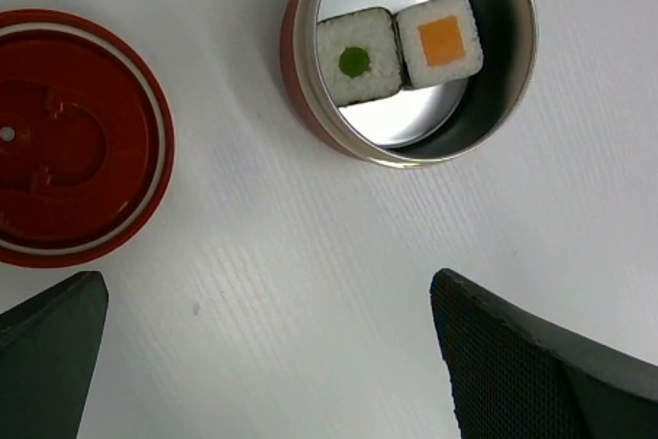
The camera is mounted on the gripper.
1. Quick one: tapping the lid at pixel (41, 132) to move it farther from the sushi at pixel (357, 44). right or left side, as seen in the image?
right
2. The sushi is not as close as the lid to which side edge of the photo, right or left?
left
